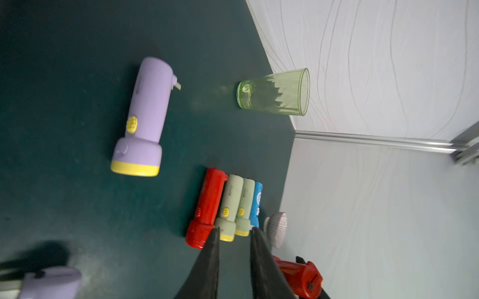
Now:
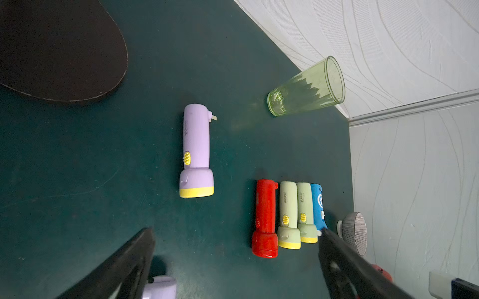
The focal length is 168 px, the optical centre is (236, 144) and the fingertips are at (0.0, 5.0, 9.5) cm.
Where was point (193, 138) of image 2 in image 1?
[146, 101]
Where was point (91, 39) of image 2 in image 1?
out of view
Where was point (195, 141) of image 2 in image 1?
[149, 106]
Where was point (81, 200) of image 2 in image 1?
out of view
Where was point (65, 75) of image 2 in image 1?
out of view
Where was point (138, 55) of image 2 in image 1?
out of view
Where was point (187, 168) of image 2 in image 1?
[130, 136]
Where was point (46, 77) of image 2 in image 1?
out of view
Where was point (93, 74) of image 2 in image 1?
out of view
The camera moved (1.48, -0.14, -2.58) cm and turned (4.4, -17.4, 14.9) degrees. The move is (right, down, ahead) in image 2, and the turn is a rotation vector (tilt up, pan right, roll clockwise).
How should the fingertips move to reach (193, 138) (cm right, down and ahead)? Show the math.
Match in image 1: (146, 101)
Lens distortion: small
Without the rotation = (146, 101) rotated by (-4.4, 17.4, -14.9) degrees = (199, 134)
Disparity in x = 199 - 193 = 6 px, too small to triangulate
Depth: about 22.9 cm
Right of the camera = (x - centre x) * depth / focal length = (193 - 236) * 22.9 / 168 = -5.9 cm
Down from the camera = (y - centre y) * depth / focal length = (138 - 144) * 22.9 / 168 = -0.8 cm
From the fingertips = (right, down, depth) - fingertips = (-5.9, -0.8, 22.9) - (0.0, 5.0, 9.5) = (-5.9, -5.8, 13.4) cm
Is that point where the fingertips would close? no
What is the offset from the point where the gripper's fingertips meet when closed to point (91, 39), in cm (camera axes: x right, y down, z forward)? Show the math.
Match in image 1: out of view, so can't triangulate
Depth: about 18.1 cm
Right of the camera: about -15.8 cm
Down from the camera: about -10.6 cm
From the fingertips = (right, down, depth) - fingertips = (-15.8, -10.6, 18.1) - (0.0, 5.0, 9.5) = (-15.8, -15.6, 8.6) cm
Is that point where the fingertips would close? no
